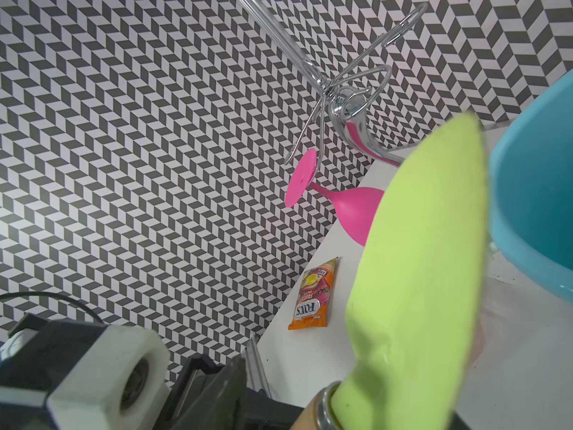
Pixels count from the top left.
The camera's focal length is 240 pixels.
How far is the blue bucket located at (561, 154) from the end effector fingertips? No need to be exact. 0.26 meters in a straight line.
